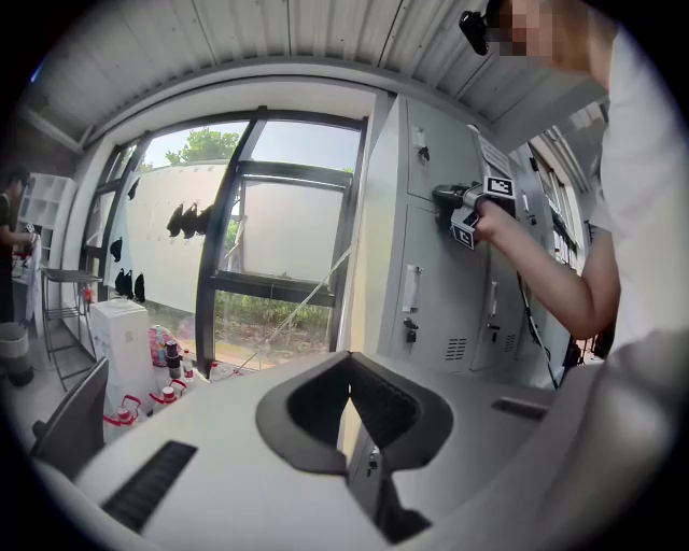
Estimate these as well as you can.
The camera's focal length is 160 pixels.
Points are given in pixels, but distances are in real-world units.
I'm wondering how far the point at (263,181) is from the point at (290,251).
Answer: Approx. 593 mm
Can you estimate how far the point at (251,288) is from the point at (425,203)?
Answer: Approx. 1044 mm
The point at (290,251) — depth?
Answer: Approx. 1077 mm
